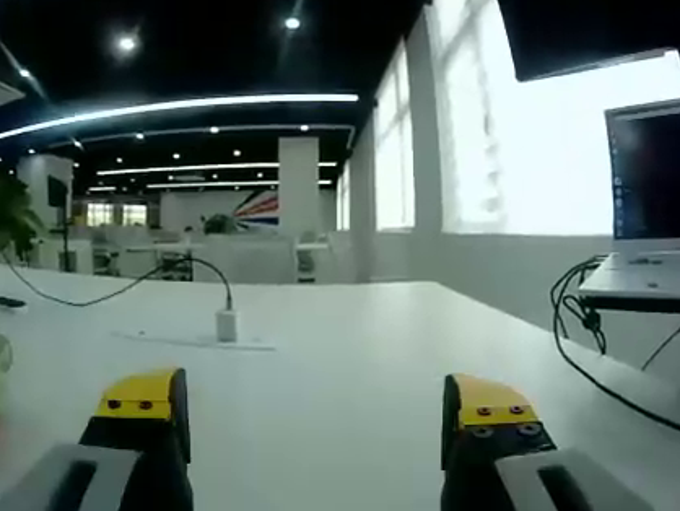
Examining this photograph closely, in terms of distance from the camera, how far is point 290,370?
42.5cm

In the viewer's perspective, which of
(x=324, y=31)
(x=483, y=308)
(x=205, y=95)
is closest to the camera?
(x=483, y=308)

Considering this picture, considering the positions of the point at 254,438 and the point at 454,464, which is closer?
the point at 454,464

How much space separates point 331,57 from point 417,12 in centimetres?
120.4

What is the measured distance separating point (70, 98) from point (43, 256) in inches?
78.79

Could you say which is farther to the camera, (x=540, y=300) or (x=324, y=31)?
(x=324, y=31)

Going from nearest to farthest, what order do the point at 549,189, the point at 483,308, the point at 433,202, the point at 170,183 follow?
the point at 483,308 → the point at 549,189 → the point at 433,202 → the point at 170,183

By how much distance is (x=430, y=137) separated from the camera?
224.6 cm

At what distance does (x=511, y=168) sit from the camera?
1.311 m

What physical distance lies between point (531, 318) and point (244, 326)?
107.4 centimetres

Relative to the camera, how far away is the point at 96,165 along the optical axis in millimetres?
4500

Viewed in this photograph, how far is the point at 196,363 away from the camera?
1.392 ft

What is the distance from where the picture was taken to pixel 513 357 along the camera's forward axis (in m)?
0.421

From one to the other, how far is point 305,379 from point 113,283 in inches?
35.90

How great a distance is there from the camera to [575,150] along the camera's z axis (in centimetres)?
90.0

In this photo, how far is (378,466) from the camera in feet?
0.745

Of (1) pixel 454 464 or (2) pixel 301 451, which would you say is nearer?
(1) pixel 454 464

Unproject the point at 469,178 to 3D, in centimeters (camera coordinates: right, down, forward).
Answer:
(69.9, -40.1, 172.9)

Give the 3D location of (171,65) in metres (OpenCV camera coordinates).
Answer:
(-1.790, -1.961, 2.923)

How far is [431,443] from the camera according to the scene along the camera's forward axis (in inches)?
9.95

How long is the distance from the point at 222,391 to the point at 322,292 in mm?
652

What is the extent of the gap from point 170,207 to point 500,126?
4.656 m

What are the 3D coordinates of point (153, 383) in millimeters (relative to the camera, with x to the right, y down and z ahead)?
(-57, 41, 91)
